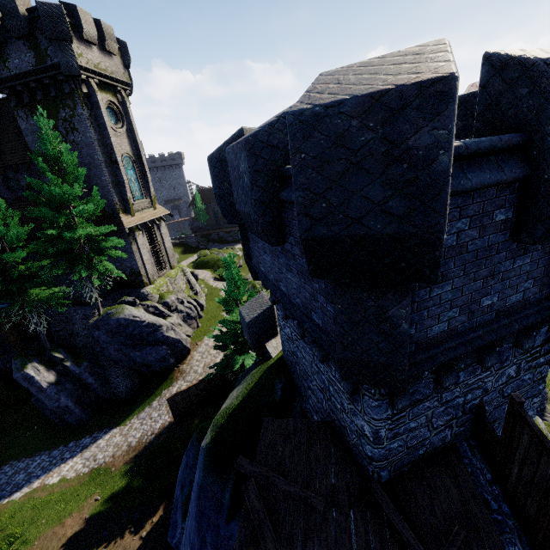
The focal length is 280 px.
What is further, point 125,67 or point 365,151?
point 125,67

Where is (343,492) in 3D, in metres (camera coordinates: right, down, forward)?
(1.29, 4.12, 5.20)

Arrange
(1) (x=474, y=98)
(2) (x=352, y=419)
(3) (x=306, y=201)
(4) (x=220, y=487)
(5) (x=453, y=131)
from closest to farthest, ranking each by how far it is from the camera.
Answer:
(5) (x=453, y=131), (3) (x=306, y=201), (2) (x=352, y=419), (1) (x=474, y=98), (4) (x=220, y=487)

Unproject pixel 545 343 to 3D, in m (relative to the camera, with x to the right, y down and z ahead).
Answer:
(5.72, 1.45, 5.82)

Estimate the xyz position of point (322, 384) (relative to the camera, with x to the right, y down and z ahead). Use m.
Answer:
(1.13, 2.60, 6.52)

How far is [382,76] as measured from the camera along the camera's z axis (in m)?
2.44

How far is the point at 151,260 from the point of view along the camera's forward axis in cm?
2616

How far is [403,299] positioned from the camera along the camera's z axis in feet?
10.3

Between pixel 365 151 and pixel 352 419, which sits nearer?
pixel 365 151

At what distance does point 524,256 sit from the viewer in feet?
12.6

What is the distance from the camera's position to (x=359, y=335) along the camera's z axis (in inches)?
140

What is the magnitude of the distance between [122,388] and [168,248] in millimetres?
13575

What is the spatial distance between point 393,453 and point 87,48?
29061mm

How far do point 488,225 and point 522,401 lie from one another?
3017 millimetres

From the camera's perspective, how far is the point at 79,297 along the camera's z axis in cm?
2295

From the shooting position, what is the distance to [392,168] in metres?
2.36

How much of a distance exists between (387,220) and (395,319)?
1.32m

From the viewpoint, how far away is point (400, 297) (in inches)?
124

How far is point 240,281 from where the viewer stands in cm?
1792

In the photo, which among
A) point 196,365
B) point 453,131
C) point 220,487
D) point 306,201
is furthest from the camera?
point 196,365

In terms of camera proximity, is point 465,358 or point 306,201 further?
point 465,358

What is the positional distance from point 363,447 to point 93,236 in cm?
1901

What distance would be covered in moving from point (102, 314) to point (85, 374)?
6.31m
